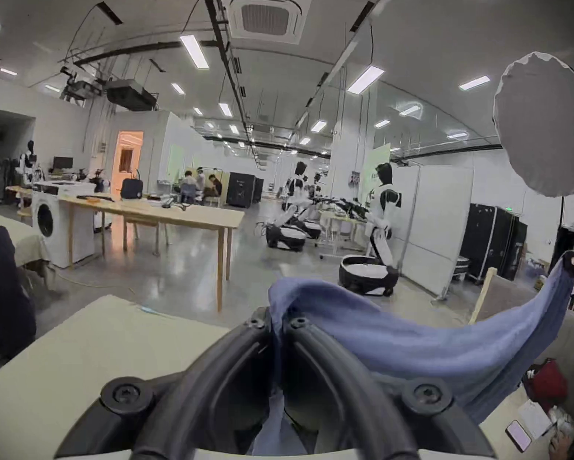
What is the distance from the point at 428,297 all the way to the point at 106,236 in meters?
4.705

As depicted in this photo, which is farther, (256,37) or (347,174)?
(347,174)

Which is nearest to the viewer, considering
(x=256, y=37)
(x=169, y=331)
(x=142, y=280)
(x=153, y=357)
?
(x=153, y=357)

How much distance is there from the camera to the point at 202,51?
2.703 m

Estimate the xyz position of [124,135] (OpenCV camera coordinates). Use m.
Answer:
(-5.446, -3.131, 5.146)

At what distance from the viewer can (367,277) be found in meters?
2.187

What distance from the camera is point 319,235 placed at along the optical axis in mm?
4757

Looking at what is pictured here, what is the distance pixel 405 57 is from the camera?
357.4 cm

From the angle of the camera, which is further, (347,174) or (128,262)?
(347,174)

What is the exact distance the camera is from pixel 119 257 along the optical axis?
1.979 metres

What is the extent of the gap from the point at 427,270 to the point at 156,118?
778.0 centimetres

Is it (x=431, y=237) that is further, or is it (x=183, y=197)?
(x=183, y=197)

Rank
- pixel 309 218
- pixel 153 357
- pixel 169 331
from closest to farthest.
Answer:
pixel 153 357
pixel 169 331
pixel 309 218

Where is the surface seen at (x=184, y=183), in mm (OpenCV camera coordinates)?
(-2969, -1328, 5479)

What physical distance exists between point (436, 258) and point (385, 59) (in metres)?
5.244

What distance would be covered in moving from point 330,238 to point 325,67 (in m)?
5.193

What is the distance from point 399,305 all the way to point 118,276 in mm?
3027

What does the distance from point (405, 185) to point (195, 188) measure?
5389 millimetres

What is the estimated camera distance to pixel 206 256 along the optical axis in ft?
9.097

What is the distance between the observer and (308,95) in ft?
22.519

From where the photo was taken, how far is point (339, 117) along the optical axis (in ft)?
17.759

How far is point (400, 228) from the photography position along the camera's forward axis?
3.176 m

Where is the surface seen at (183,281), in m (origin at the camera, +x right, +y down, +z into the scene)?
(-1.047, 0.541, 1.931)
